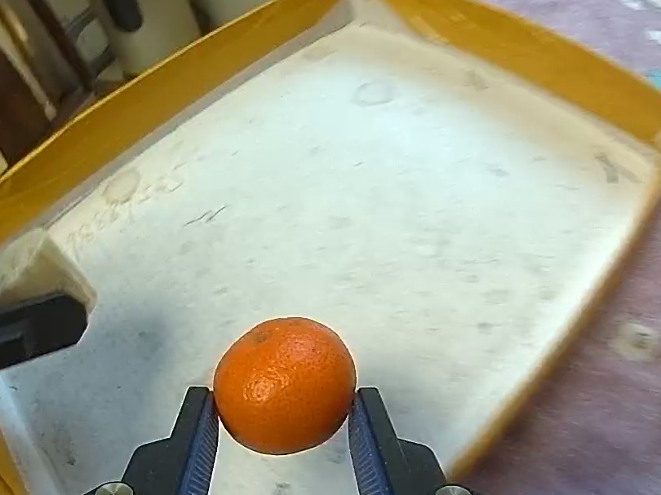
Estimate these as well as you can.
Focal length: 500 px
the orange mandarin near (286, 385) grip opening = 3.3 cm.
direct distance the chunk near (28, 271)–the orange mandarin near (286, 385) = 9.0 cm.
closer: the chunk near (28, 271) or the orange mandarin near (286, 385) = The orange mandarin.
